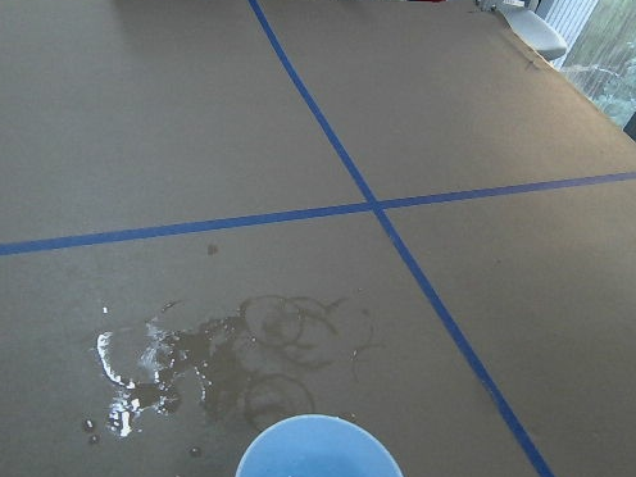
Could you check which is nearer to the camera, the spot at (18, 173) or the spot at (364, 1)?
Pretty sure it's the spot at (18, 173).
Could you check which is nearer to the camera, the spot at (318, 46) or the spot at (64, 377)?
Pretty sure it's the spot at (64, 377).
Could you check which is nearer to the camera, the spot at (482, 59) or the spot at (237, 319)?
Pretty sure it's the spot at (237, 319).
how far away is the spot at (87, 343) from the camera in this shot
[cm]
The depth is 37 cm.
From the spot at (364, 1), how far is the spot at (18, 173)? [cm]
The distance is about 55 cm.
